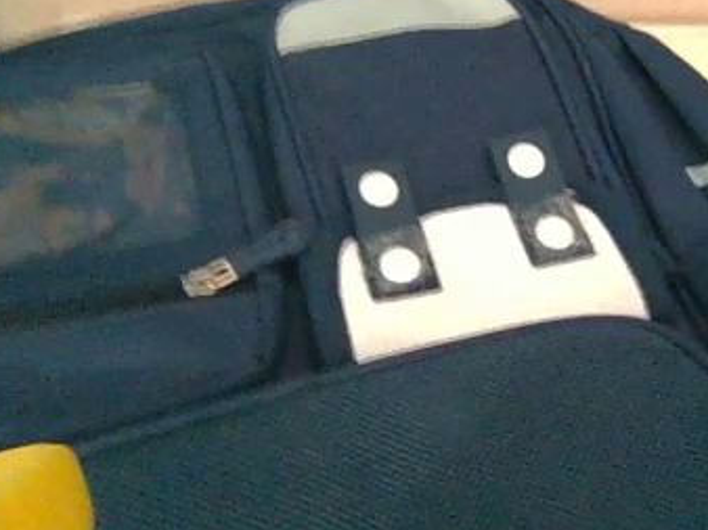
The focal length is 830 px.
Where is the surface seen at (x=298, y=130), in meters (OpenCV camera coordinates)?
(-0.021, -0.052, 0.323)

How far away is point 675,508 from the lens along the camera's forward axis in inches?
8.55

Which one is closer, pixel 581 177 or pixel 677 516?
pixel 677 516

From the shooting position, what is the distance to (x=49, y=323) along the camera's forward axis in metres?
0.276

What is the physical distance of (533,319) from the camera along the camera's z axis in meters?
0.278

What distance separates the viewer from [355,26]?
35.3cm

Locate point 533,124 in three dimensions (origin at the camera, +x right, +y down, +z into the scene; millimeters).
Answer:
(72, -57, 325)

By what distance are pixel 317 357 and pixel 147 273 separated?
6.4 cm

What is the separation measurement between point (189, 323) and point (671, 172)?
0.189 m

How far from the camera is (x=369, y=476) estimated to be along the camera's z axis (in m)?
0.232

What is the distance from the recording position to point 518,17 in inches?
14.00

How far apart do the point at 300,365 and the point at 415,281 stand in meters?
0.047

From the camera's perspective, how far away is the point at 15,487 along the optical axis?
9.0 cm

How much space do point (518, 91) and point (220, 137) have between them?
0.400ft

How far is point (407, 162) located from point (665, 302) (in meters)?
0.108

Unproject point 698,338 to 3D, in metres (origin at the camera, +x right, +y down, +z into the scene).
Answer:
(0.120, 0.026, 0.277)

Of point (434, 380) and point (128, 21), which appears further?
point (128, 21)

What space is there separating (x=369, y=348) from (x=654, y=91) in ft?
0.594

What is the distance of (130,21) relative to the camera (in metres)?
0.369

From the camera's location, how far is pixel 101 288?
0.285m
